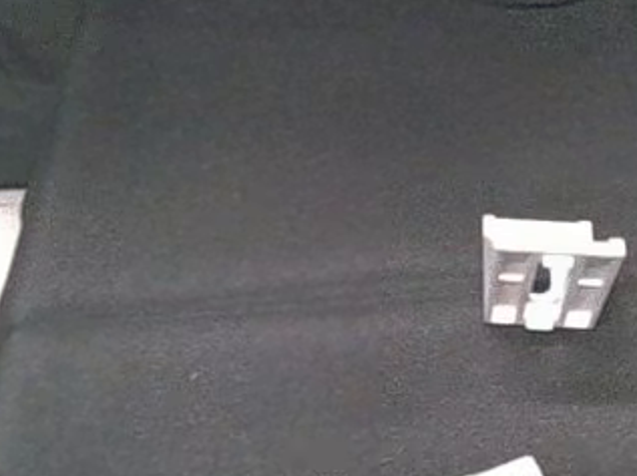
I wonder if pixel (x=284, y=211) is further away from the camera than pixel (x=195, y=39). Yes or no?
no
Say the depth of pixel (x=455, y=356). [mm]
236 mm
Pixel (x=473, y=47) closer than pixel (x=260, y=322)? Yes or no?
no
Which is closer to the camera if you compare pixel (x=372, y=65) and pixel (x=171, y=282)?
pixel (x=171, y=282)
